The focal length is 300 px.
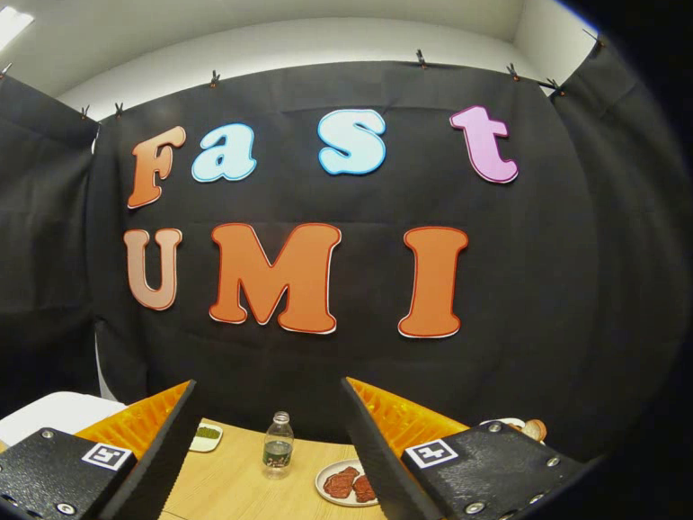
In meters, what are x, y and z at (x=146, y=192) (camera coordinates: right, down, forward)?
(-0.621, -0.248, 0.723)

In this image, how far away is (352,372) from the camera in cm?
66.0

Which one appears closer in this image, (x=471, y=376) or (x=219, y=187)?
(x=471, y=376)

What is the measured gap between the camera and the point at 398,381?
2.121 ft

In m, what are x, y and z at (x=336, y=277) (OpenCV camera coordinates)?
(-0.022, 0.047, 0.679)

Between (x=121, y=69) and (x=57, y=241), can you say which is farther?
(x=121, y=69)

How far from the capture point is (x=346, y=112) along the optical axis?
70.1 cm

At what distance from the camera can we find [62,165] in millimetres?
623

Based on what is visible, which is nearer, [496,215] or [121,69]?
[496,215]

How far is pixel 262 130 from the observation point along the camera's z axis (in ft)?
2.357

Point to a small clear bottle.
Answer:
(278, 444)

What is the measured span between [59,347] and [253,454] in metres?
0.843

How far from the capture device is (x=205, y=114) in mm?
740

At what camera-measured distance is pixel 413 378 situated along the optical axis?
643 millimetres

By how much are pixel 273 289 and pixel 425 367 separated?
44.1 centimetres

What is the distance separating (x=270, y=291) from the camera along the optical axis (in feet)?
2.265

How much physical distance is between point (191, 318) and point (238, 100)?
786 mm

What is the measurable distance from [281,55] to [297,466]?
1.504 m
